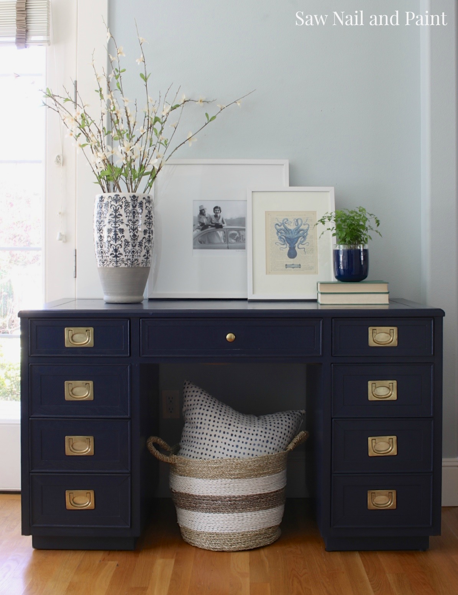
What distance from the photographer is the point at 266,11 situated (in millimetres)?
2141

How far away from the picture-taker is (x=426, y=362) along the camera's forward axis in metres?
1.73

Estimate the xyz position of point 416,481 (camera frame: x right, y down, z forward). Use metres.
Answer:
(0.61, 0.60, 1.74)

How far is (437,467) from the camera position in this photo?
1.74 m

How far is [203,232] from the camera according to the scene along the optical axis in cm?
213

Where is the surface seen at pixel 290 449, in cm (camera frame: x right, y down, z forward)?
(21, 52, 185)

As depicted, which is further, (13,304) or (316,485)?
(13,304)

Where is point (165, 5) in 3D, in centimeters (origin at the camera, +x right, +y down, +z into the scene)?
(-25, -117, 214)

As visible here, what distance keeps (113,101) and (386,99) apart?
42.5 inches

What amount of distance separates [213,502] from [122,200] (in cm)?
107

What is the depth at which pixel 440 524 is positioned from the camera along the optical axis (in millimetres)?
1731

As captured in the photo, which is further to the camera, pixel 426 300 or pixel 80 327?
pixel 426 300

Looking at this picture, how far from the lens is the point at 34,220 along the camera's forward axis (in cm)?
226

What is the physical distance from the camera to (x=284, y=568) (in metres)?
1.68

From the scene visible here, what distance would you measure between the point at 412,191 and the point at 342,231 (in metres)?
0.48

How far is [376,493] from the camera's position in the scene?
1.75 metres

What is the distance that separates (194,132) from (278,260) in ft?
2.06

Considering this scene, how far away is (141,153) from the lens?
203 centimetres

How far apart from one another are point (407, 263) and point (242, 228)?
70 cm

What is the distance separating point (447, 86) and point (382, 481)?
151 cm
